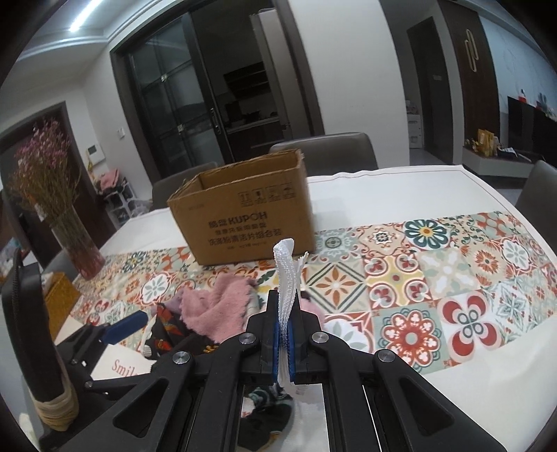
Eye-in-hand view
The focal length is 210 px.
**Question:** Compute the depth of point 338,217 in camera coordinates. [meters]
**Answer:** Roughly 0.438 m.

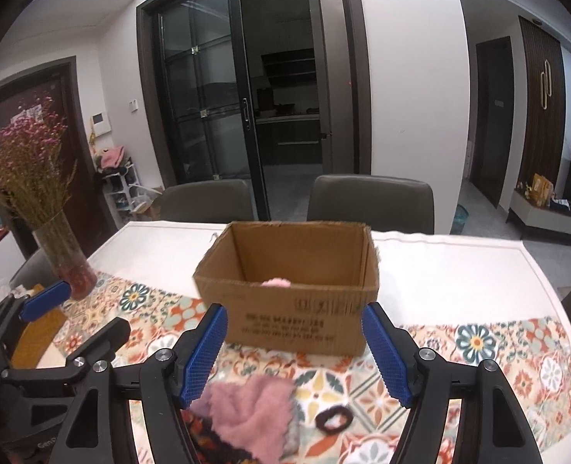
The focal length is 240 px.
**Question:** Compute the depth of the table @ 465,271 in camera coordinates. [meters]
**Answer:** Roughly 0.423 m.

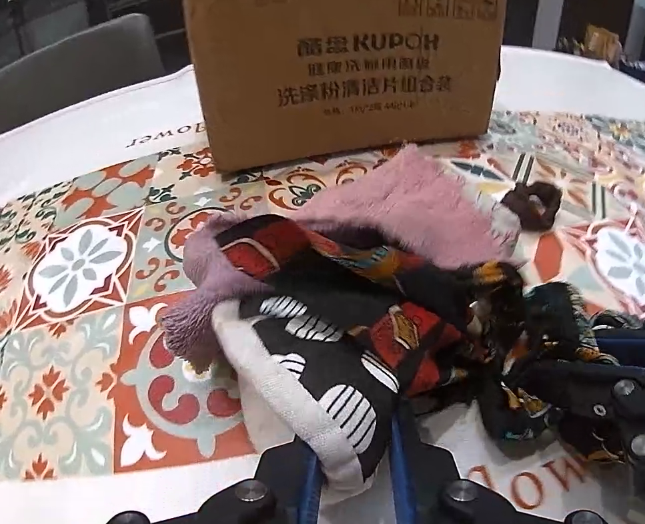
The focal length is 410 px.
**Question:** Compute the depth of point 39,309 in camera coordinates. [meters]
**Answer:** Roughly 0.219 m.

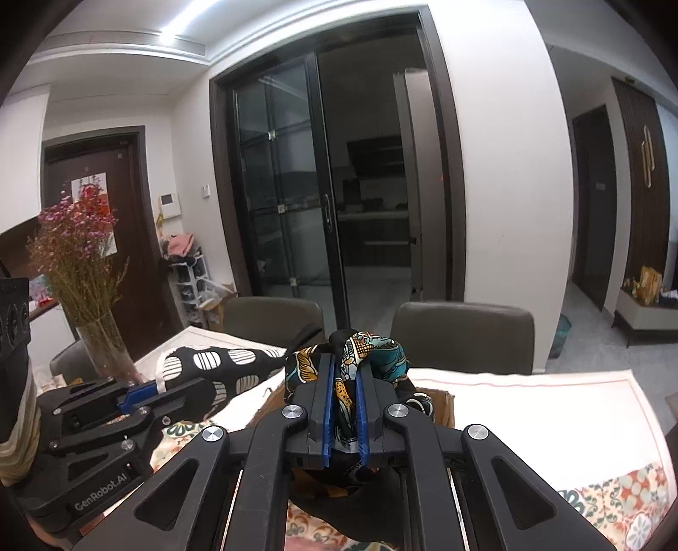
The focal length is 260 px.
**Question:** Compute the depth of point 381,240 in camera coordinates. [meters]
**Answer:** Roughly 3.309 m.

